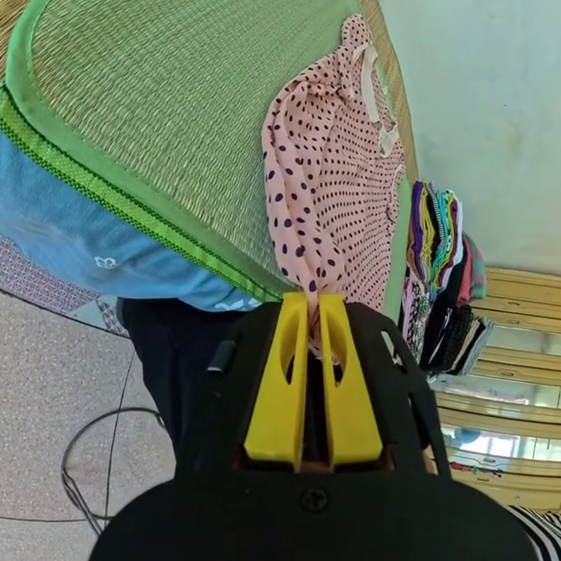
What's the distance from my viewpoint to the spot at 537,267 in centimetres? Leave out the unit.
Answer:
162.7
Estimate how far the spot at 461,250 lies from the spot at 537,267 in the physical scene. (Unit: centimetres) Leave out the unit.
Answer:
149.3
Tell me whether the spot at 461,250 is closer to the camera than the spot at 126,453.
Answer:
No.
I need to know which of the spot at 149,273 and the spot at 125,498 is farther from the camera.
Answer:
spot at 125,498
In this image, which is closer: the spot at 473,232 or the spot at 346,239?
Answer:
spot at 346,239
